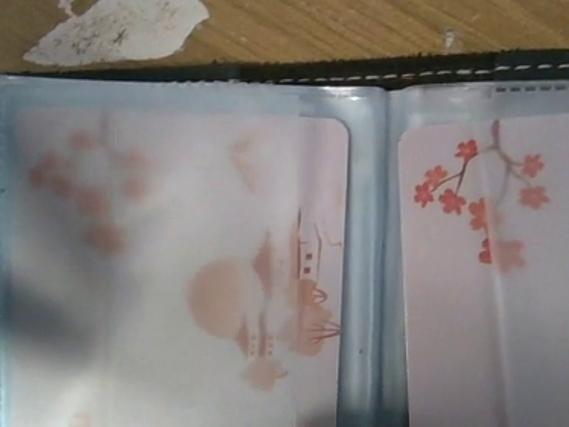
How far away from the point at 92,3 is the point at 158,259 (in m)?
0.054

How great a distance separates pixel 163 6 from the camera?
0.115m

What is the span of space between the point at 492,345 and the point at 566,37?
0.051m

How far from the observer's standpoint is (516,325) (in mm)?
83

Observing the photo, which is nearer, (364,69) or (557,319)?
(557,319)

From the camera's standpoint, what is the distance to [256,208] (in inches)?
3.76

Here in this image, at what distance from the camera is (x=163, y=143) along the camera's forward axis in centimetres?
9.9

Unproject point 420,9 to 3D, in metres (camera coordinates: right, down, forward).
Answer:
(0.023, -0.034, 0.101)

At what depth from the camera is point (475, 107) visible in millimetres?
87

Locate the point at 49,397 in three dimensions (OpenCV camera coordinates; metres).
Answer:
(-0.039, 0.030, 0.099)

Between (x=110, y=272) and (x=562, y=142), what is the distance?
72 mm

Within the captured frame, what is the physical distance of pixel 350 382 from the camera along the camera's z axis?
0.091 metres

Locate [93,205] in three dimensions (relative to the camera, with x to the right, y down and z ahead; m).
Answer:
(-0.031, -0.001, 0.100)

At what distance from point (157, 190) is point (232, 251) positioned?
0.051 feet

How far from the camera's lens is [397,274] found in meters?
0.089

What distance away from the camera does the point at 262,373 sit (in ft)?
0.308

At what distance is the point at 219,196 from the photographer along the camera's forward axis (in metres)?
0.097

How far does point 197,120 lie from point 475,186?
4.5 centimetres
